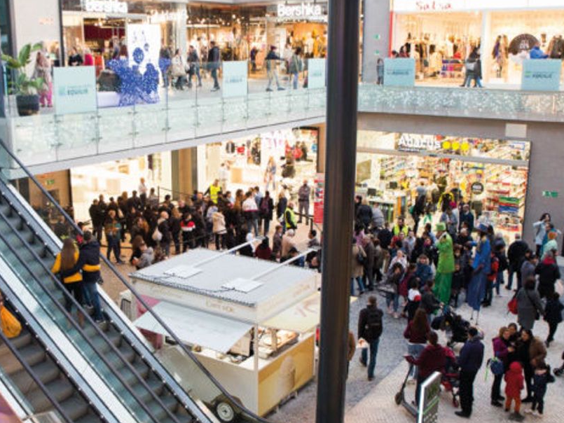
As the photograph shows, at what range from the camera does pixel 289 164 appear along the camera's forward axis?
89.0 ft

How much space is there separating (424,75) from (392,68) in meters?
3.02

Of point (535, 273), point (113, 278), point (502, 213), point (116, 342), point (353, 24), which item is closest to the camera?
point (353, 24)

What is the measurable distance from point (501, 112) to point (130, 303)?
13.2m

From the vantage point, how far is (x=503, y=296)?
1665 centimetres

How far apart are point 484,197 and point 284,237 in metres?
8.52

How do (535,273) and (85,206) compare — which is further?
(85,206)

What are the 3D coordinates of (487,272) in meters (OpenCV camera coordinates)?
(4.27, 1.28, 15.31)

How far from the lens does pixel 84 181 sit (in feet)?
75.2

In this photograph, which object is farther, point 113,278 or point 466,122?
point 466,122

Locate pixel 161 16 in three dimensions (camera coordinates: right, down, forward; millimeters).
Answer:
(-4786, -7726, 29201)

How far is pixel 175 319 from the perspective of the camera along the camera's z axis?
11.5 meters

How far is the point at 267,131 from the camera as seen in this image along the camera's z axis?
2185 cm

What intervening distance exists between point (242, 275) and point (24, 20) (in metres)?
14.3

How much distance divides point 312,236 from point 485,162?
683cm

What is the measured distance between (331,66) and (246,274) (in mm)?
4872

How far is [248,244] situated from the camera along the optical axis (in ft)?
48.9

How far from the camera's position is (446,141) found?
22575mm

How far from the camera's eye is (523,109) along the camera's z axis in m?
20.8

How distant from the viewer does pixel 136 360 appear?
1021 cm

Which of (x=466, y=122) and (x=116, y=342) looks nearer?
(x=116, y=342)

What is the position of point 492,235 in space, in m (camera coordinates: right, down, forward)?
(4.68, 0.54, 16.42)

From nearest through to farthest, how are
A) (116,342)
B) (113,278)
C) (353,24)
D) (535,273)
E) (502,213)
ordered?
(353,24), (116,342), (535,273), (113,278), (502,213)
